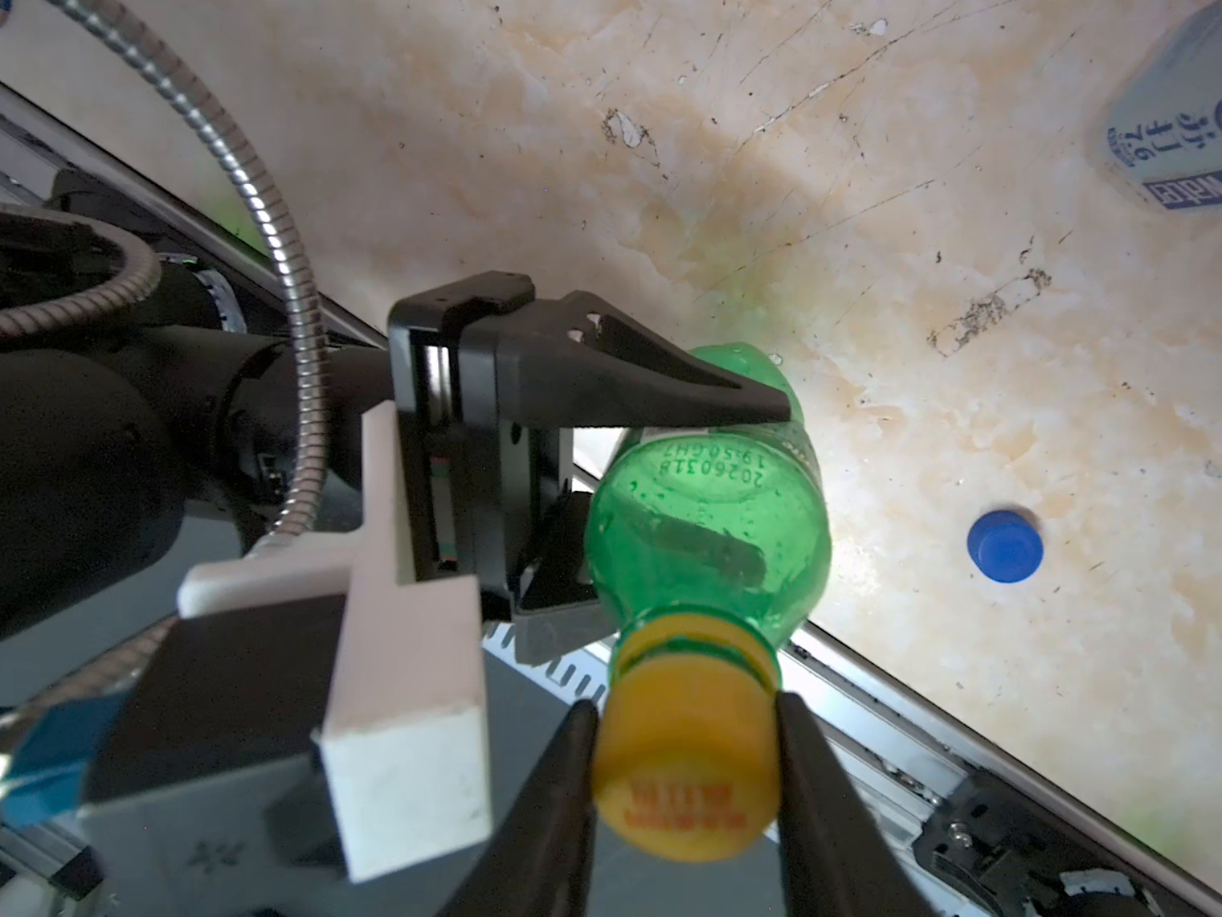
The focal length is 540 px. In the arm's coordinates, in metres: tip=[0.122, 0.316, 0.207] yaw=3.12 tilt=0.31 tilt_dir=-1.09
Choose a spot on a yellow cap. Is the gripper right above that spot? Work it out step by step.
Yellow cap: at (684, 764)
Spot straight below the gripper: (690, 735)
Offset right in the picture ≈ 0.002 m
Offset up in the picture ≈ 0.009 m (measured in the arm's xy plane; from this camera angle, the point appears below the landing spot)
Picture right, in the arm's axes = (cos(yaw), sin(yaw)) = (cos(3.12), sin(3.12)) = (-1.000, 0.022)
Picture up, in the arm's axes = (-sin(yaw), cos(yaw)) = (-0.022, -1.000)
Move = offset right × picture right + offset up × picture up = 0.002 × (-1.000, 0.022) + 0.009 × (-0.022, -1.000) = (-0.002, -0.009) m
Target = tip + move = (0.122, 0.316) + (-0.002, -0.009) = (0.120, 0.307) m
Distance to move = √((-0.002)² + (-0.009)²) = 0.009 m
Lined up (within 0.02 m)? 0.009 < 0.02, so yes
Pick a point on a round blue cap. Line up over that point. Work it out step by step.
Round blue cap: at (1006, 550)
Spot straight below the gripper: (690, 735)
Offset right in the picture ≈ 0.131 m
Offset up in the picture ≈ -0.038 m (measured in the arm's xy plane; from this camera angle, the point appears above the landing spot)
Picture right, in the arm's axes = (cos(yaw), sin(yaw)) = (cos(3.12), sin(3.12)) = (-1.000, 0.022)
Picture up, in the arm's axes = (-sin(yaw), cos(yaw)) = (-0.022, -1.000)
Move = offset right × picture right + offset up × picture up = 0.131 × (-1.000, 0.022) + (-0.038) × (-0.022, -1.000) = (-0.130, 0.041) m
Target = tip + move = (0.122, 0.316) + (-0.130, 0.041) = (-0.008, 0.357) m
Distance to move = √((-0.130)² + 0.041²) = 0.136 m
Lined up already (within 0.02 m)? 0.136 ≥ 0.02, so no
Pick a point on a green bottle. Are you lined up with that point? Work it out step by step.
Green bottle: at (706, 530)
Spot straight below the gripper: (690, 735)
Offset right in the picture ≈ -0.001 m
Offset up in the picture ≈ 0.026 m
Picture right, in the arm's axes = (cos(yaw), sin(yaw)) = (cos(3.12), sin(3.12)) = (-1.000, 0.022)
Picture up, in the arm's axes = (-sin(yaw), cos(yaw)) = (-0.022, -1.000)
Move = offset right × picture right + offset up × picture up = -0.001 × (-1.000, 0.022) + 0.026 × (-0.022, -1.000) = (0.000, -0.026) m
Target = tip + move = (0.122, 0.316) + (0.000, -0.026) = (0.122, 0.290) m
Distance to move = √(0.000² + (-0.026)²) = 0.026 m
Lined up (within 0.02 m)? 0.026 ≥ 0.02, so no
